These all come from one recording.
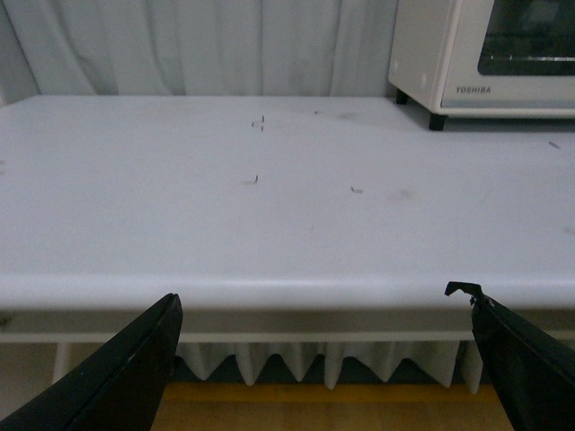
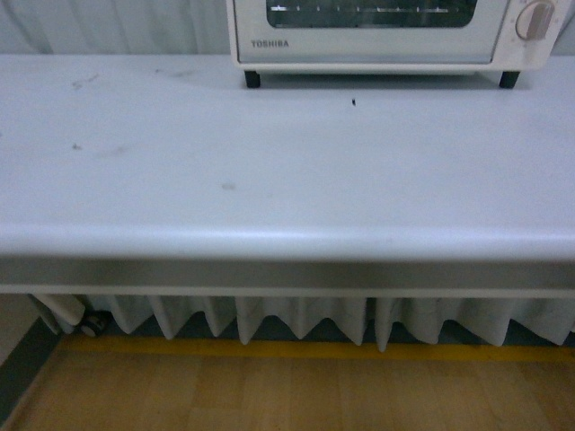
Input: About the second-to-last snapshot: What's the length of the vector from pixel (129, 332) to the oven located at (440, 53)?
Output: approx. 465 mm
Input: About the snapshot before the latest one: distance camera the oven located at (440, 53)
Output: approx. 425 mm
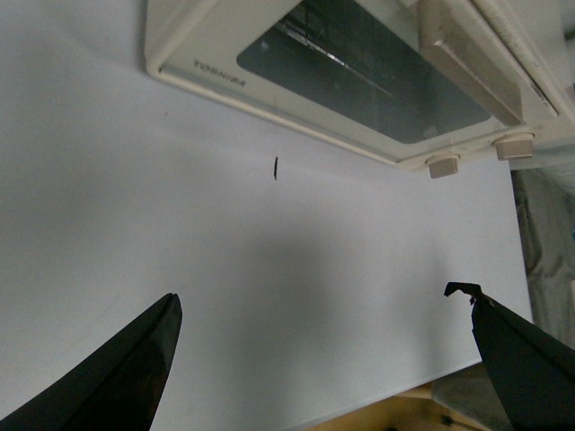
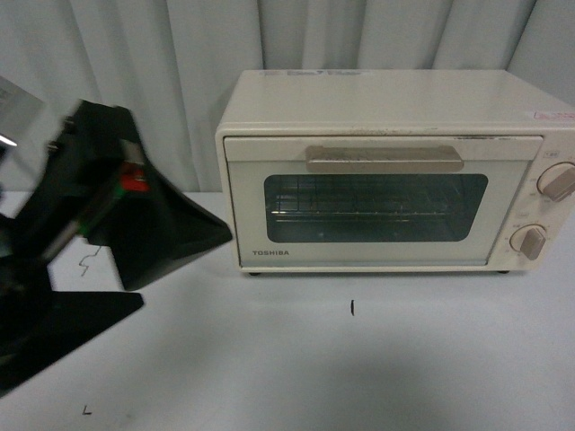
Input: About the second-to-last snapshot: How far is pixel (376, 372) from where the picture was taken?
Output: approx. 385 mm
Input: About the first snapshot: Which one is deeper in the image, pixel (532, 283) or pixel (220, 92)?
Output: pixel (220, 92)
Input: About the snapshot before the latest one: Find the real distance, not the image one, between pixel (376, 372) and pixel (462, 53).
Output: approx. 320 mm
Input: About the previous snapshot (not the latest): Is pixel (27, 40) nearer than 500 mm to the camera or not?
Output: yes
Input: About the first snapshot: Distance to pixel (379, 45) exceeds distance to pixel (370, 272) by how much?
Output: approx. 349 mm
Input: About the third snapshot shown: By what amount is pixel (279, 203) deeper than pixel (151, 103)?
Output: approx. 68 mm
